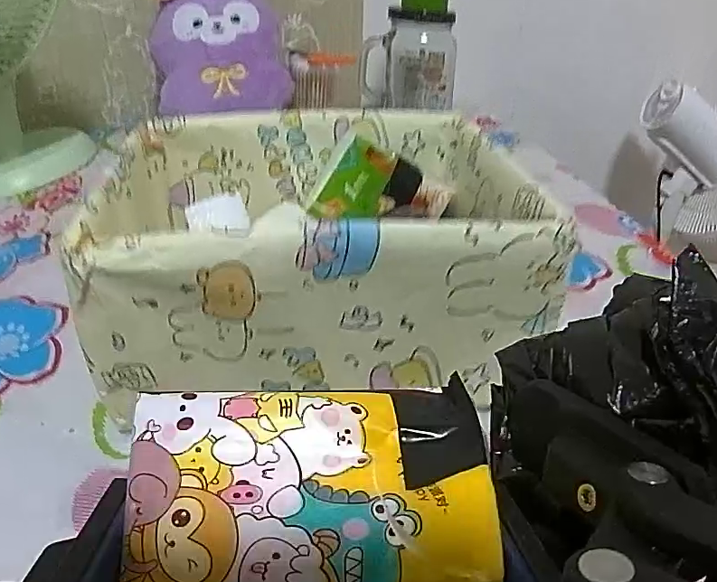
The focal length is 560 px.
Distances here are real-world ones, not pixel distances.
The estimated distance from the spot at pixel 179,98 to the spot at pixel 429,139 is 11.9 inches.
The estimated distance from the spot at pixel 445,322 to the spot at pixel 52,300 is 9.5 inches.
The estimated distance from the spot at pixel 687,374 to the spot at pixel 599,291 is 10.6 inches.
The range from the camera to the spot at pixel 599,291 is 13.6 inches.
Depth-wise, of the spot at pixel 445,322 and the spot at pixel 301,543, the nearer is the spot at pixel 301,543.
